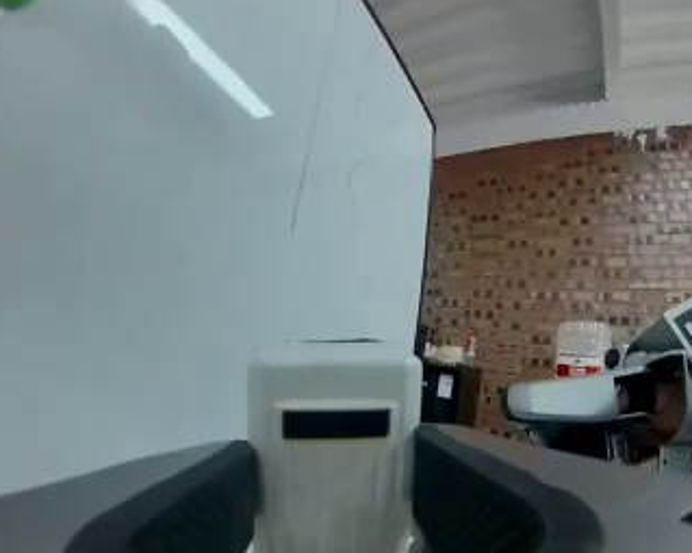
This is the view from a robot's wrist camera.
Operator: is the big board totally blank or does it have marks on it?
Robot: a few thin, faint marks
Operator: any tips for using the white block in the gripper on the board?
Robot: keep it flat and press lightly
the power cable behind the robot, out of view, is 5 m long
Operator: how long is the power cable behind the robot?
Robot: 5 m
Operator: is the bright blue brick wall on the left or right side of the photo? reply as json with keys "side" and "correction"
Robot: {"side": "right", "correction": "the brick wall is reddish brown, not bright blue"}
Operator: Along the viewing direction, how far away is the eraser located at (330, 486)? Tell me briefly.
Robot: Estimated at 9.0 cm.
